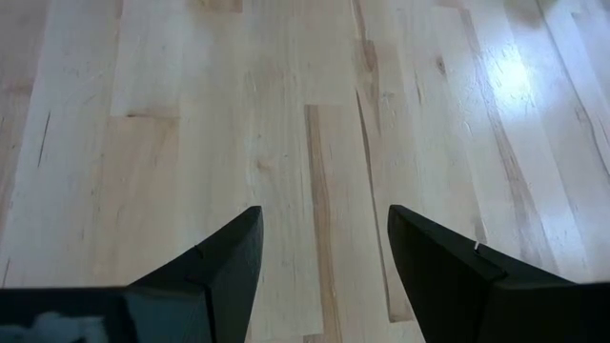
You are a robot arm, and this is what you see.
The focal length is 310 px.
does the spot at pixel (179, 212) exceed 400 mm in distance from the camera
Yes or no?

No

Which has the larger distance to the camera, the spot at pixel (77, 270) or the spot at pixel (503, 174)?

It's the spot at pixel (503, 174).

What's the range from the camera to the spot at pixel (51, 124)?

Estimated at 191 mm.

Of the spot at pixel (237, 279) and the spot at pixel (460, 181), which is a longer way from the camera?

The spot at pixel (460, 181), I'd say.

